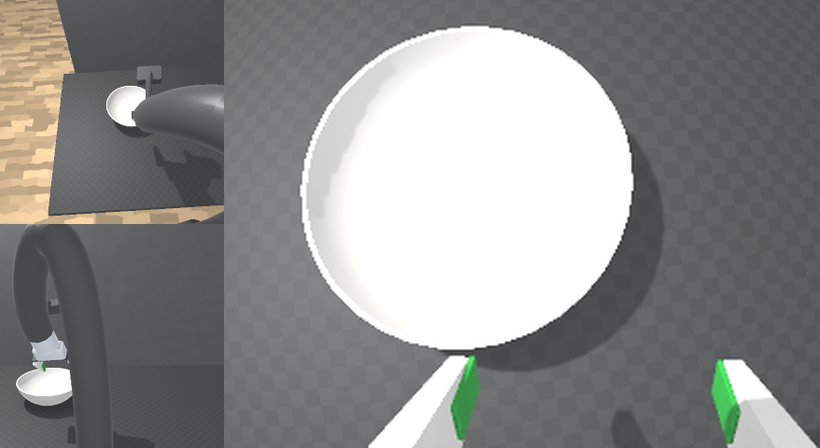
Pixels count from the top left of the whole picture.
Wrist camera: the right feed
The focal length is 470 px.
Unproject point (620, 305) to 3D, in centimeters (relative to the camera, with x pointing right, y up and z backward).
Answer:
(6.1, -5.2, -28.7)

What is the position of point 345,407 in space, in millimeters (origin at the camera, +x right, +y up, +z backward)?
(-117, -114, -275)

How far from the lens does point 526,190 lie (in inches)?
11.84

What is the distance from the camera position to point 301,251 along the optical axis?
29.8 cm

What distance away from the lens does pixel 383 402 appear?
10.84 inches

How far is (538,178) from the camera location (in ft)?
0.988

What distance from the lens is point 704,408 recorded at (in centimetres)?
27.0

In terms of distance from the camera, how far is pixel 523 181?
0.302 meters

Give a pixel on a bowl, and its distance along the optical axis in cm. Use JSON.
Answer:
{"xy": [465, 187], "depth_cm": 30.2}

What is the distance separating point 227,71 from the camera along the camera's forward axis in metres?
0.334

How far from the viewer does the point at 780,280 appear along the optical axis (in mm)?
288
